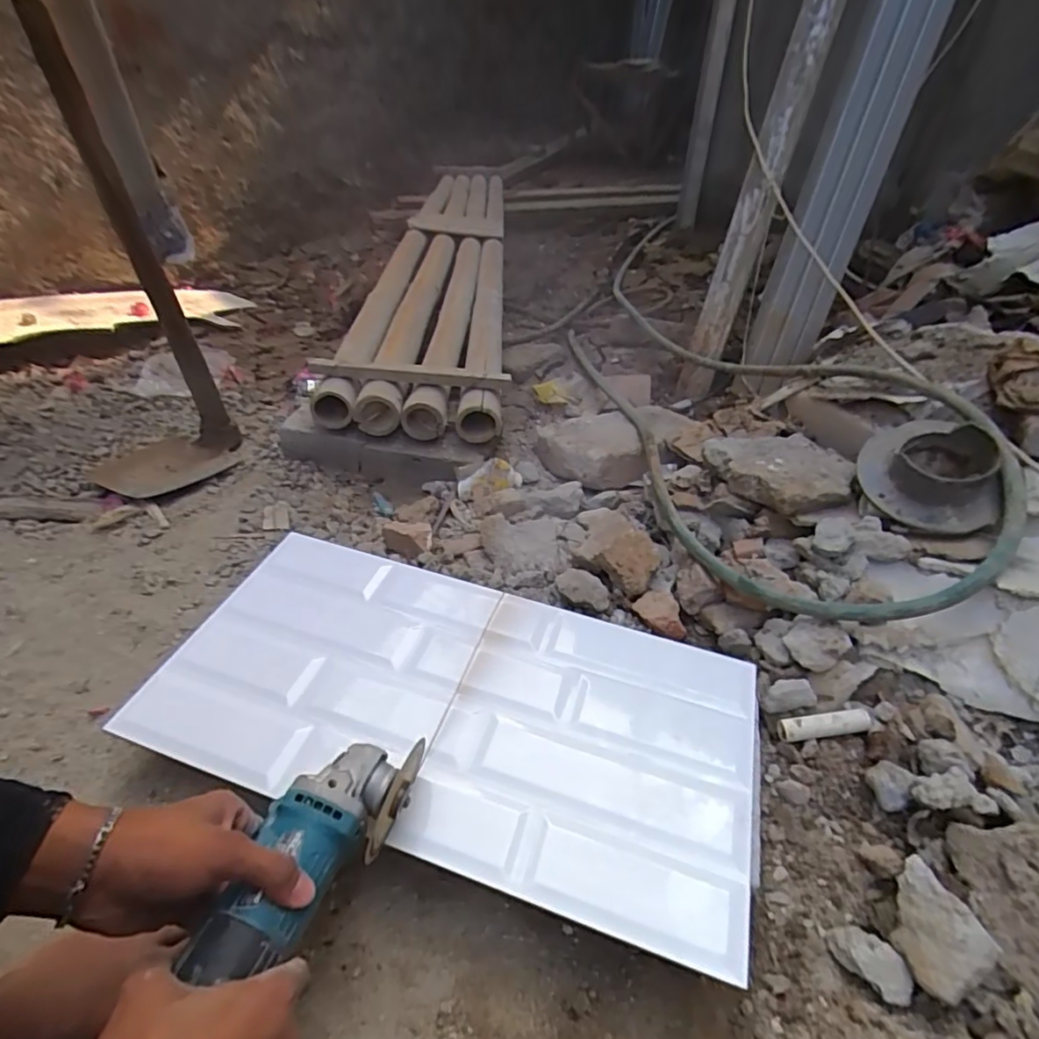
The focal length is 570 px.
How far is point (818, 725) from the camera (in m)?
0.596
